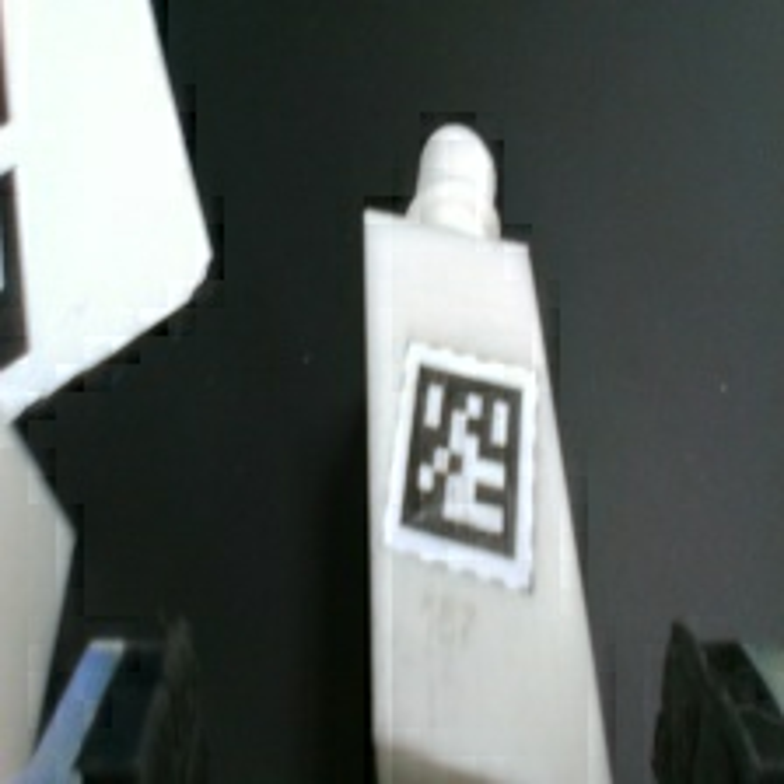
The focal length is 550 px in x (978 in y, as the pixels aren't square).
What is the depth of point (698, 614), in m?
0.12
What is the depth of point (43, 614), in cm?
12.2
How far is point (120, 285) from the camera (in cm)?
16.0
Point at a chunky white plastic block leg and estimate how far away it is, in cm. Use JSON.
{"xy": [484, 659], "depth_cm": 8.6}
